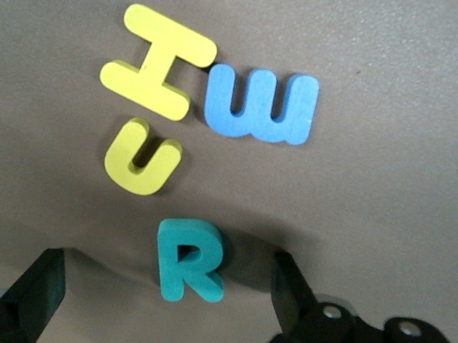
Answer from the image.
[request] Which way should I slide the picture under the crop box to centre the yellow letter at (143,85), left or right? Return JSON.
[reply] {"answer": "right"}
[request] Suppose someone pokes the yellow letter at (143,85) so it slides left in the picture; does it go toward the centre or away from the centre of the frame? Return JSON.
[reply] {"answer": "away from the centre"}
